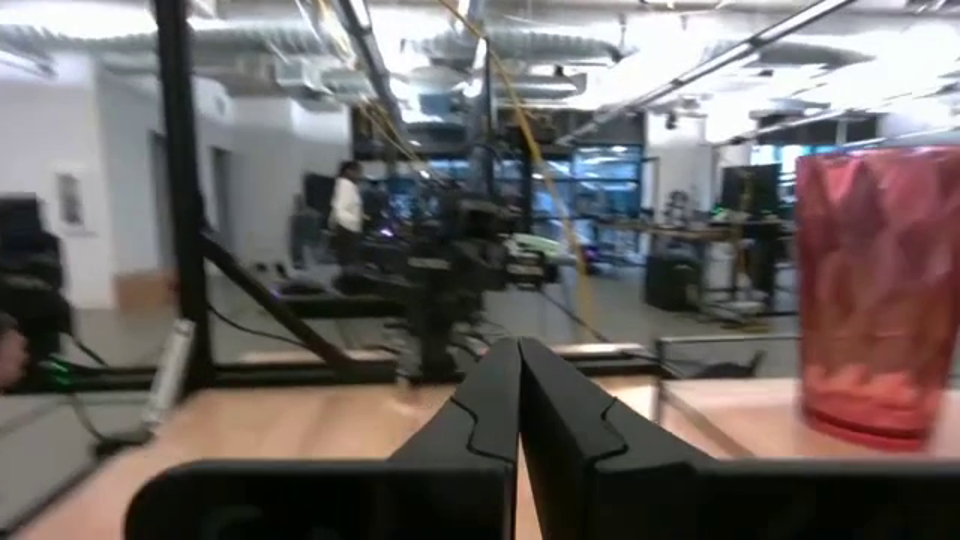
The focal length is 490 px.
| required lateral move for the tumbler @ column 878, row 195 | right |
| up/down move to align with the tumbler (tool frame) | up 0.4 inches |
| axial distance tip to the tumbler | 5.4 inches |
